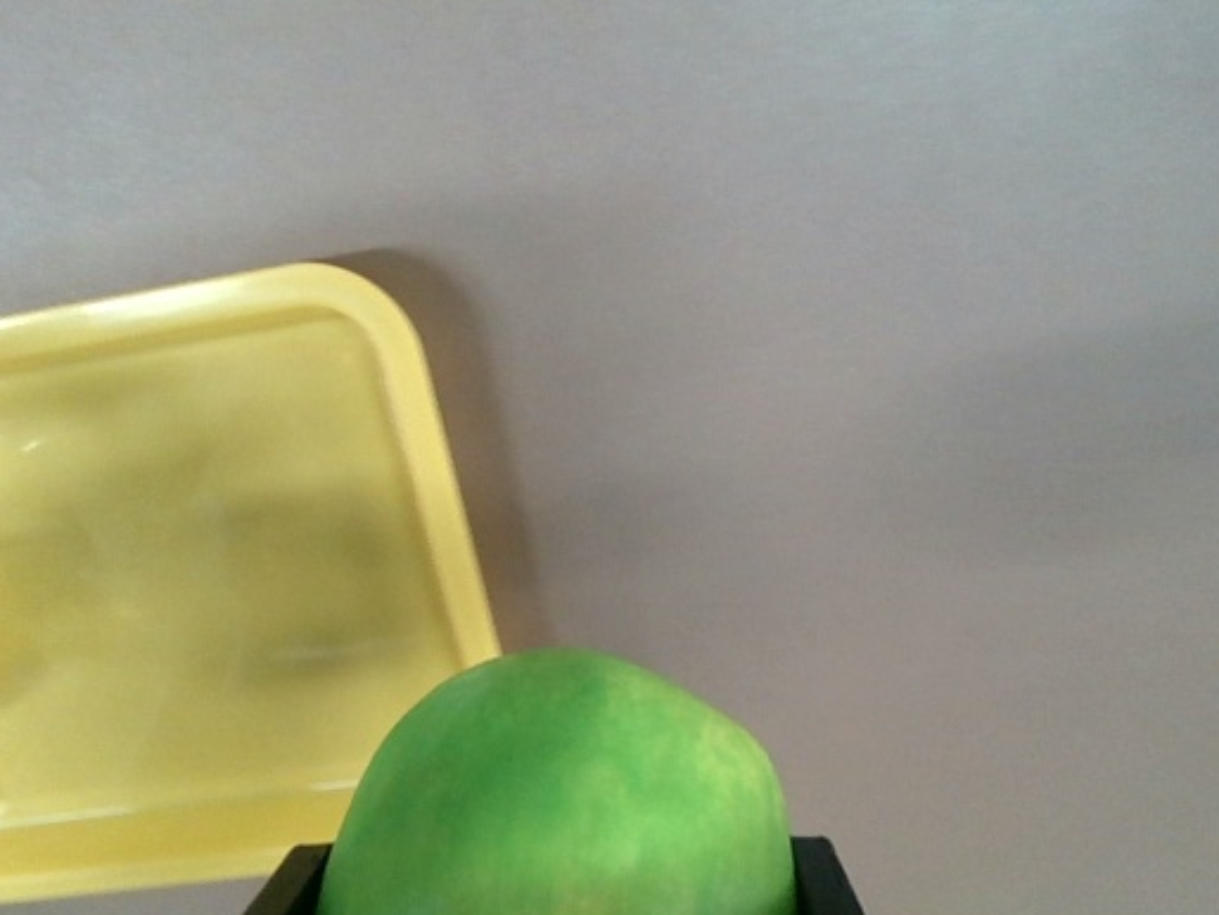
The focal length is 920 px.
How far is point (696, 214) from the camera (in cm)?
32.7
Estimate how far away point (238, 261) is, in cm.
33.7
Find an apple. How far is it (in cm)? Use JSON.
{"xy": [556, 911], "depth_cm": 11.5}
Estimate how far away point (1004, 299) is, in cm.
33.6
